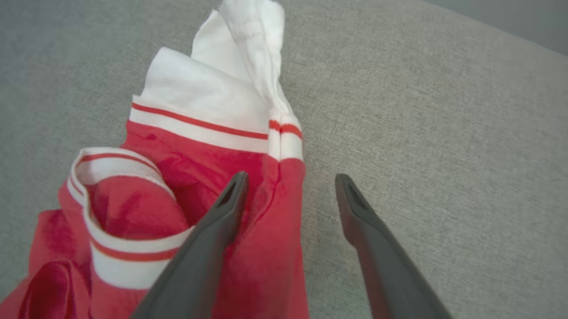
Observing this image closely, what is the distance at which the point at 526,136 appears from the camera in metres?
0.149

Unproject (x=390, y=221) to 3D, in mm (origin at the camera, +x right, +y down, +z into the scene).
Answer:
(67, 40, 135)

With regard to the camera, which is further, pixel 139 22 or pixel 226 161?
pixel 139 22

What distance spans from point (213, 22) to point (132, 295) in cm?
16.1

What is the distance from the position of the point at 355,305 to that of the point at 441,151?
11.3cm

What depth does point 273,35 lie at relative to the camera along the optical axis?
0.276 feet

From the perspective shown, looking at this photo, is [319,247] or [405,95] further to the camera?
[405,95]

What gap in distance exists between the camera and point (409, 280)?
0.060 m

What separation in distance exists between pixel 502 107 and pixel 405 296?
0.179 metres

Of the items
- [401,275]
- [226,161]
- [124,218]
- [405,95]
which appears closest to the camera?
[401,275]

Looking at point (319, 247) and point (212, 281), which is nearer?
point (212, 281)

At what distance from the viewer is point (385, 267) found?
0.065 meters

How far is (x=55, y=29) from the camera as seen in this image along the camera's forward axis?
0.166 metres

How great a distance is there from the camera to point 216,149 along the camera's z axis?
0.124 m

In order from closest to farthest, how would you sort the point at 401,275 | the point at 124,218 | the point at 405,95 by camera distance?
the point at 401,275, the point at 124,218, the point at 405,95

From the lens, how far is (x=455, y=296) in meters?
0.127

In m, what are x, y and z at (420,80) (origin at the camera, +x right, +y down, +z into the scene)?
(0.101, -0.058, 0.158)

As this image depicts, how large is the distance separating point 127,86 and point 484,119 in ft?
0.851

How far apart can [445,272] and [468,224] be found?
0.034m

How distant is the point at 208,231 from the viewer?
7.4cm

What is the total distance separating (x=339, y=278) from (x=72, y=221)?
144 mm

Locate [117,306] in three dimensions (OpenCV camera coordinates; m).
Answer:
(-0.061, 0.054, 0.077)

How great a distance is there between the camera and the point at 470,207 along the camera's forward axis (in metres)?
0.138
